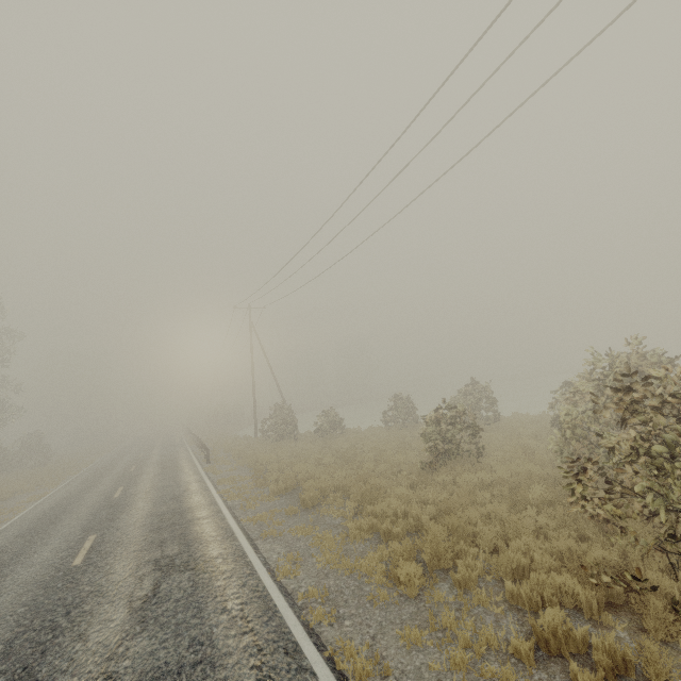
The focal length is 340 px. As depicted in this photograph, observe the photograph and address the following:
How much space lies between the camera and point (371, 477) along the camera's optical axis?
1178cm

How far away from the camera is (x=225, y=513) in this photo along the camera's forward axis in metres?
10.8

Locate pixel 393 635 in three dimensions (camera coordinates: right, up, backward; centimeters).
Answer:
(75, -420, -484)

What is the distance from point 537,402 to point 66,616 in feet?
114

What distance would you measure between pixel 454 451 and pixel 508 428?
6329 mm

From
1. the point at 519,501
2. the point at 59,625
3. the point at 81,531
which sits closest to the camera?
the point at 59,625

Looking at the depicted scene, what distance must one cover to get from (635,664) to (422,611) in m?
2.55

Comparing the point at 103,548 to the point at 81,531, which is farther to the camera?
the point at 81,531

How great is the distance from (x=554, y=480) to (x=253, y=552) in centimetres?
859

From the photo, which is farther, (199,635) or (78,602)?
(78,602)

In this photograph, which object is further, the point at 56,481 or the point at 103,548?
the point at 56,481

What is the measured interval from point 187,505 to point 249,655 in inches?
340

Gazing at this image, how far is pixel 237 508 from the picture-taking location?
11531mm

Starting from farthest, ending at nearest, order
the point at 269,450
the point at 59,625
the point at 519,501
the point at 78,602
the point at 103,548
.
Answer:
the point at 269,450
the point at 103,548
the point at 519,501
the point at 78,602
the point at 59,625

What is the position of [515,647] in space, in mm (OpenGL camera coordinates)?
(2165, -3796, -4211)

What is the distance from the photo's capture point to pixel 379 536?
7.98 metres

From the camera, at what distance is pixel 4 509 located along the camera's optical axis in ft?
54.9

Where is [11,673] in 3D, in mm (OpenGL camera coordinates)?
(-4639, -4684, -4797)

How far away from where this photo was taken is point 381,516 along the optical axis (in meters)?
9.05

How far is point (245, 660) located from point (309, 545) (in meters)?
3.57

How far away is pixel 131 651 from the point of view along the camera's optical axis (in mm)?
4902

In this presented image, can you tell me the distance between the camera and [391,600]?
5617 millimetres

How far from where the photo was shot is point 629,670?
3748 mm
